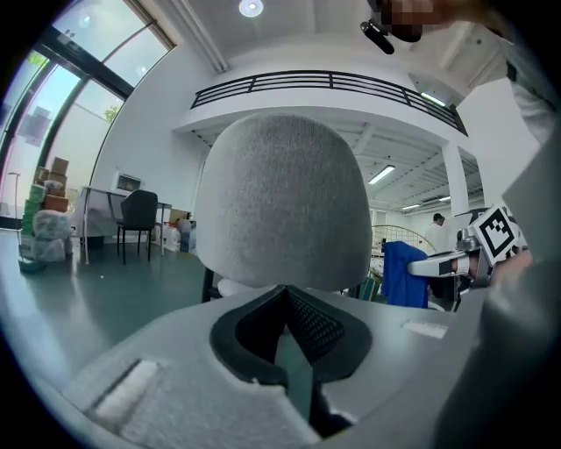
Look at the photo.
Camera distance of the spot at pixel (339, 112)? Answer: 148.2 cm
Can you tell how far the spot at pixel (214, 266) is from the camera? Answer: 21.6 cm
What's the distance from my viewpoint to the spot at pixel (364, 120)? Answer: 149.2 cm
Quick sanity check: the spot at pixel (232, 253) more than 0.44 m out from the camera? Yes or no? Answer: no
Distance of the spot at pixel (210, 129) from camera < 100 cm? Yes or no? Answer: no
